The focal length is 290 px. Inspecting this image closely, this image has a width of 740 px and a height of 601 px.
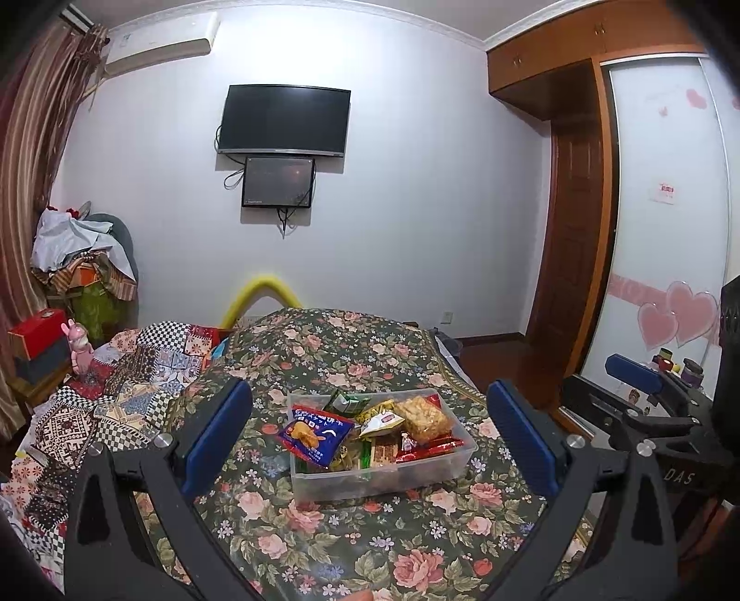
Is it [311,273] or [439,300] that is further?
[439,300]

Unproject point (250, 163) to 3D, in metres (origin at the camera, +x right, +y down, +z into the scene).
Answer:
(-0.655, -0.736, 1.329)

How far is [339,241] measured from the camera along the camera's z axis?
5.544 ft

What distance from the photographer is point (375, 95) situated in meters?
1.448

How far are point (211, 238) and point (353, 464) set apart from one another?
1547 mm

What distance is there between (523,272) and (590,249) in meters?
0.681

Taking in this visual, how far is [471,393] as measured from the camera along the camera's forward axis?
2.042 ft

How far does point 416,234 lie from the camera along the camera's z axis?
182.0 cm

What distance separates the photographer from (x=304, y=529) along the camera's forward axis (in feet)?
0.845

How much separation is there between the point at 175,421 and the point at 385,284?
155.9 centimetres

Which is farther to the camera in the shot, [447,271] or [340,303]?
[447,271]

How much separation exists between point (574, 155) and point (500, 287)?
131.3 centimetres

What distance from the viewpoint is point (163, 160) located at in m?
1.204

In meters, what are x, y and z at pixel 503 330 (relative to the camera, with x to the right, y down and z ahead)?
(1.193, 0.283, 2.353)

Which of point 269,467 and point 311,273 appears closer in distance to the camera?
point 269,467

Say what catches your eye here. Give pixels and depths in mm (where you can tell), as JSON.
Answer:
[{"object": "green pack", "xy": [344, 401], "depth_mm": 405}, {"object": "blue bag", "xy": [314, 437], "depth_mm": 314}, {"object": "wardrobe", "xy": [670, 230]}, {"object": "floral bedspread", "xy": [351, 545]}, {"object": "clear plastic bin", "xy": [462, 455]}, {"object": "TV", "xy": [284, 120], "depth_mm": 1309}]

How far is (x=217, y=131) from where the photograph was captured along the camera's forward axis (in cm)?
126.0

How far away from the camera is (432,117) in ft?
5.219
